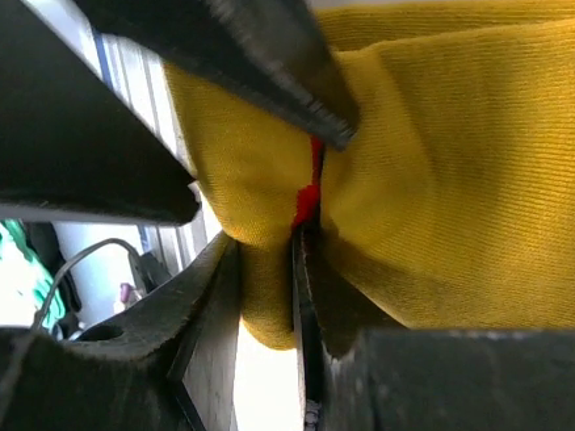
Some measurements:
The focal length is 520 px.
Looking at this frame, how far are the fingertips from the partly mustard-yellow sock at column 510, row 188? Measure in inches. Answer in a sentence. The gap from the gripper tips to the partly mustard-yellow sock at column 510, row 188 is around 2.9 inches.
